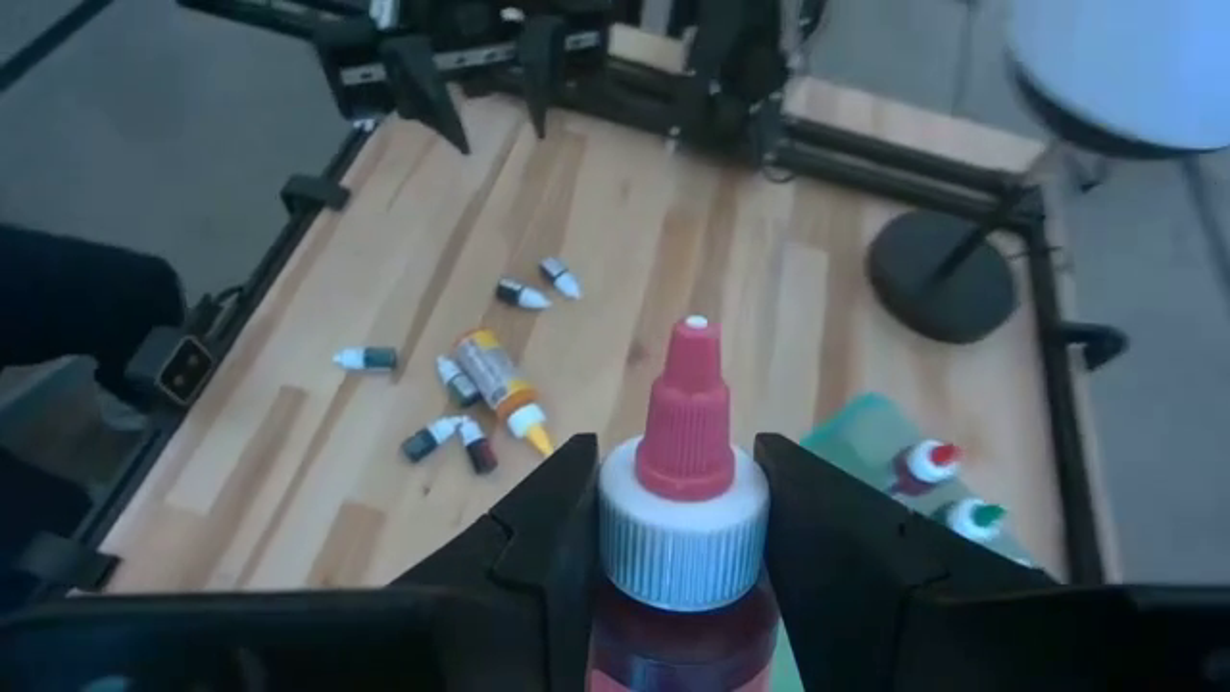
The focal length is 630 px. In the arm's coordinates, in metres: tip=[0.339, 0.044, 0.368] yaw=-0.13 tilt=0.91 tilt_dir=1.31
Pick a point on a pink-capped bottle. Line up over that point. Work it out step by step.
Pink-capped bottle: pixel (683, 491)
Where the gripper would land: (677, 455)
Gap right in the image: about -0.004 m
Gap up in the image: about -0.013 m
Image right, in the arm's axes = (cos(yaw), sin(yaw)) = (cos(-0.13), sin(-0.13)) = (0.992, -0.130)
Image up, in the arm's axes = (-sin(yaw), cos(yaw)) = (0.130, 0.992)
Move = gap right * image right + gap up * image up = -0.004 * (0.992, -0.130) + (-0.013) * (0.130, 0.992) = (-0.006, -0.012) m
New position = tip + move = (0.339, 0.044) + (-0.006, -0.012) = (0.333, 0.032) m
Distance to move = sqrt((-0.006)^2 + (-0.012)^2) = 0.013 m
Lined up already (within 0.02 m)? 0.013 < 0.02, so yes
